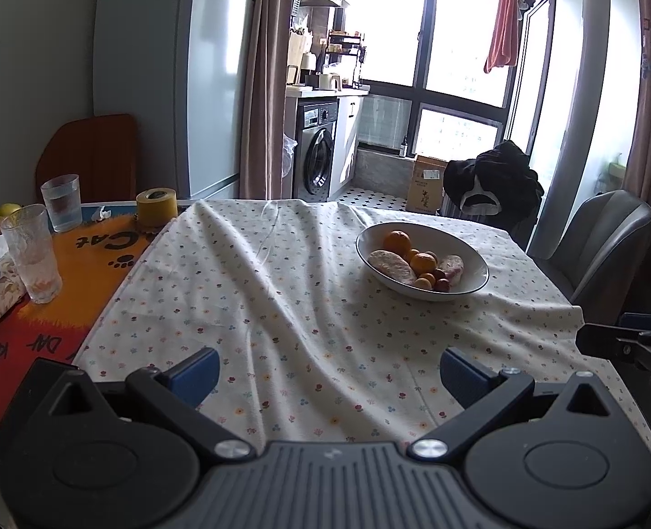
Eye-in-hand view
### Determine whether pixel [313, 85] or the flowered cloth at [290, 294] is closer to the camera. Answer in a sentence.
The flowered cloth at [290, 294] is nearer the lens.

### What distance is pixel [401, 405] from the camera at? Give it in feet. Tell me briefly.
1.0ft.

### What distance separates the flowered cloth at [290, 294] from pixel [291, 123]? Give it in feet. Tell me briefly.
Just about 4.8ft.

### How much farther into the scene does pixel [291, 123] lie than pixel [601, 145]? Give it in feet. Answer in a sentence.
Pixel [291, 123] is 2.2ft farther back.

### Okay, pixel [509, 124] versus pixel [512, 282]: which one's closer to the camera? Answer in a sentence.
Pixel [512, 282] is in front.

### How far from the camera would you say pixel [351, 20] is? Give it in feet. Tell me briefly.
8.0ft, roughly.

